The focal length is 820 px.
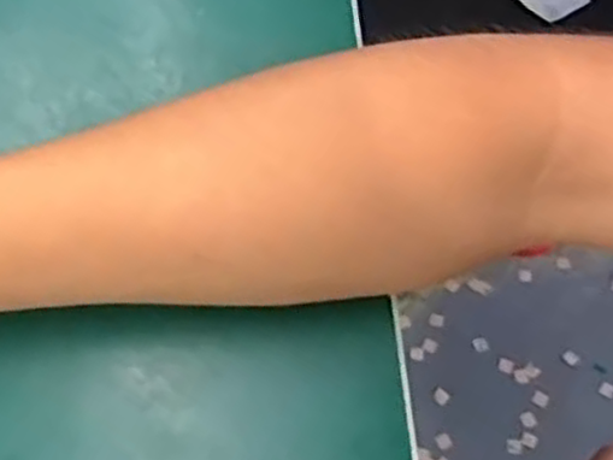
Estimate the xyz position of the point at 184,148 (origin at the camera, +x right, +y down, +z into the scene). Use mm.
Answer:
(-39, -26, 254)

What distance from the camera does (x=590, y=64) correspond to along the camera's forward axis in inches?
10.53

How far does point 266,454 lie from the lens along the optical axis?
28.0 cm

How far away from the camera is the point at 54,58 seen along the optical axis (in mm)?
341

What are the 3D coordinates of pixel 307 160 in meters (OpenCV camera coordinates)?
(-0.001, -0.022, 0.257)

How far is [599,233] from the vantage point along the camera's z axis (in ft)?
0.92

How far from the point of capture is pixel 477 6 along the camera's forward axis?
1.896 ft

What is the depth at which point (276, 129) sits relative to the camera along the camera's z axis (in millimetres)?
256

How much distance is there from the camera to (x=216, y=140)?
25.5 cm

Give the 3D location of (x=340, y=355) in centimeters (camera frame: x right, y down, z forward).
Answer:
(1.0, 4.3, 29.5)

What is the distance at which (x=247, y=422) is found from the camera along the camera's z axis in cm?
28.3

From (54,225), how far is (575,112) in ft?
0.53

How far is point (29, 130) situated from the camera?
1.070 ft
